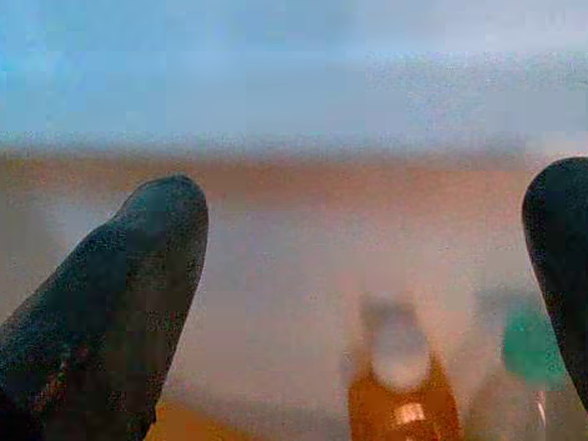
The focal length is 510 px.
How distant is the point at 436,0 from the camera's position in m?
0.15

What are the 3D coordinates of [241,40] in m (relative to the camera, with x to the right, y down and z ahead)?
(-0.019, -0.065, 0.180)

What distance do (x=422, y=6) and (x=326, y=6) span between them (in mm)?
32

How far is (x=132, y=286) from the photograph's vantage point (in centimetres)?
6.9

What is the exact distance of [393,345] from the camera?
24.1 cm

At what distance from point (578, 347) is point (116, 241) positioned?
0.07m

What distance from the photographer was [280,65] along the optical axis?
18.0 cm

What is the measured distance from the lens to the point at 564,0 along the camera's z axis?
0.15 meters

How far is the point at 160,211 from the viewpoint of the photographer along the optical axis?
0.279ft

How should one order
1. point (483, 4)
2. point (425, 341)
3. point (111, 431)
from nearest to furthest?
point (111, 431)
point (483, 4)
point (425, 341)

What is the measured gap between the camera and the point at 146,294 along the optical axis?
7.2 centimetres

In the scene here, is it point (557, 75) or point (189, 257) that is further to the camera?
point (557, 75)

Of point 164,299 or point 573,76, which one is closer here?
point 164,299

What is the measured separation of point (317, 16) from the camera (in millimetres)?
168

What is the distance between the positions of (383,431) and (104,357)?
217 millimetres

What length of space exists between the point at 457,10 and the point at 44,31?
15.7 cm

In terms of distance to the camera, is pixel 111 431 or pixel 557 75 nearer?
pixel 111 431

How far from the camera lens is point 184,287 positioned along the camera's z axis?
0.292 feet

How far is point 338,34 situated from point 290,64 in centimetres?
2.1

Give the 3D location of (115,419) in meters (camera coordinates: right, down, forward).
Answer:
(-0.023, 0.025, 0.068)

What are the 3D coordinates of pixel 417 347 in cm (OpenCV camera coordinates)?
(5.8, 6.0, 23.8)

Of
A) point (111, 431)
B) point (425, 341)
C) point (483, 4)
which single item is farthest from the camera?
point (425, 341)

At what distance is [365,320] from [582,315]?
0.555 ft
